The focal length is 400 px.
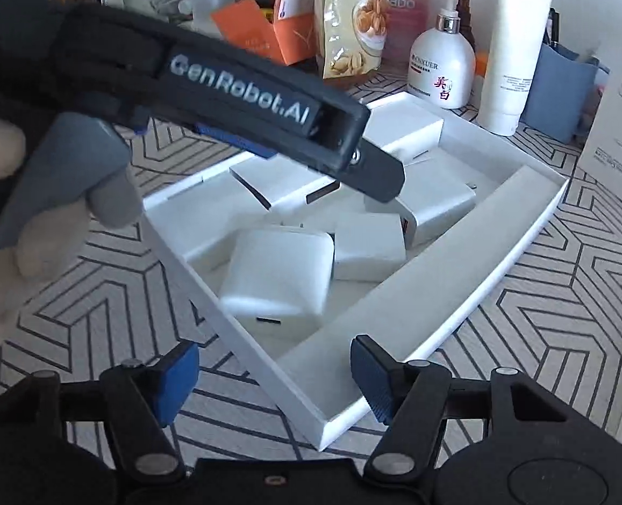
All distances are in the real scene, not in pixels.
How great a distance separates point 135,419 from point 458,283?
17.0 centimetres

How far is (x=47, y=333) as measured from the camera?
19.8cm

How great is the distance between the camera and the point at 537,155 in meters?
0.36

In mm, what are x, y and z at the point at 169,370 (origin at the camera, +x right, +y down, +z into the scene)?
(-39, 33, 103)

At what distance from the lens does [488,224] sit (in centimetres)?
22.9

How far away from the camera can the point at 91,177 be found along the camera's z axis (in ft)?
0.41

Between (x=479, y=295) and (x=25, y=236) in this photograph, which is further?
(x=479, y=295)

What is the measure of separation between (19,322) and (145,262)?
0.10 metres

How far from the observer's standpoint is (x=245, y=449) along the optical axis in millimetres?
164

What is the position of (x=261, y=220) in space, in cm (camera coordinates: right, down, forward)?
(-2.9, -1.9, 23.5)

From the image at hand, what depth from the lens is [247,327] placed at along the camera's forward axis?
18.9 centimetres

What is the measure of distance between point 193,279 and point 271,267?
4.0cm

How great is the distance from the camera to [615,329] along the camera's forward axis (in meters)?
0.21

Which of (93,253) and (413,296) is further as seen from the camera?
(93,253)

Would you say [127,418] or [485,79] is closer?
[127,418]

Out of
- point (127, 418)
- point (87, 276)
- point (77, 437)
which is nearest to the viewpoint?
point (127, 418)

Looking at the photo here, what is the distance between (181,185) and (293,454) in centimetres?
16.6

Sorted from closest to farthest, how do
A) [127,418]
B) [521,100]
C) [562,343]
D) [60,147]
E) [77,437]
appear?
[127,418]
[60,147]
[77,437]
[562,343]
[521,100]

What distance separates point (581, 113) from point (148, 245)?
45.0 cm

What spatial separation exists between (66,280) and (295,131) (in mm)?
215

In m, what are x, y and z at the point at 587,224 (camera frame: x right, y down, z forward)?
(0.238, -0.024, 0.284)

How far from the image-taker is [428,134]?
1.031 feet

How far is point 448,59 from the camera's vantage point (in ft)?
1.21
